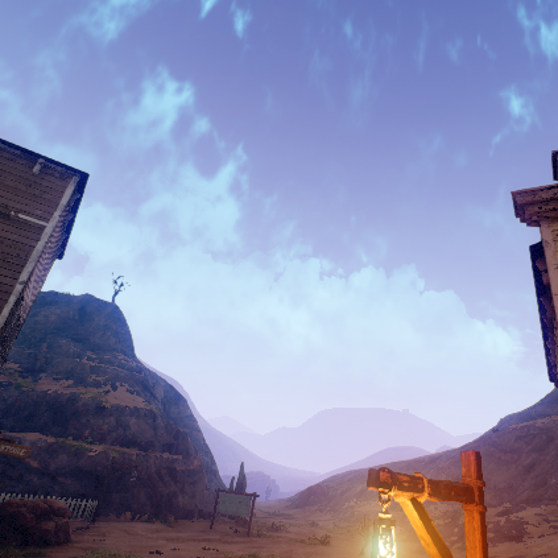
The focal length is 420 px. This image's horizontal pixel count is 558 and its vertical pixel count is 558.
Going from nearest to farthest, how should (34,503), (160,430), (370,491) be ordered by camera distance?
(34,503), (160,430), (370,491)

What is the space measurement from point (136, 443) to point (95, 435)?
2909 millimetres

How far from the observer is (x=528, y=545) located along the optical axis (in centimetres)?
2296

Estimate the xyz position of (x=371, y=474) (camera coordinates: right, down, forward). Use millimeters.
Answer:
(794, 1575, 3608)

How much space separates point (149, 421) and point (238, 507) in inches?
432

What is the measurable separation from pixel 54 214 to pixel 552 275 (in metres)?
14.1

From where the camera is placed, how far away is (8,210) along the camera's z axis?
542 inches

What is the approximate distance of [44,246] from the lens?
550 inches

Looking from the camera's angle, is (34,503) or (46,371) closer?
(34,503)

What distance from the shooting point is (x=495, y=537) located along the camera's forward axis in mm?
27089

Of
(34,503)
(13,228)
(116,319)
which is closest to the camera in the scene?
(13,228)

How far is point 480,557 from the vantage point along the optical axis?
161 inches

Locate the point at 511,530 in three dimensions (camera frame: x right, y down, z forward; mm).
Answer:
(14785, 15624, 26782)

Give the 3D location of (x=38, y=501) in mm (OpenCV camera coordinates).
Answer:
(-9193, 8546, 19191)

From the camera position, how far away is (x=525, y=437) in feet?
125

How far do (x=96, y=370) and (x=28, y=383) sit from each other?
24.3 feet

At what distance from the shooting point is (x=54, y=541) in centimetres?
1850

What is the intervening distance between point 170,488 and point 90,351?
23.5 m

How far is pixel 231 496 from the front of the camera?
29.8 metres

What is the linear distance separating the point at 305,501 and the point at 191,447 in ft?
89.1

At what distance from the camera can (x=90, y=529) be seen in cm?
2319

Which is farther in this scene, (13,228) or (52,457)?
(52,457)

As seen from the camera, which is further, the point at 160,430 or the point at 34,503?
the point at 160,430
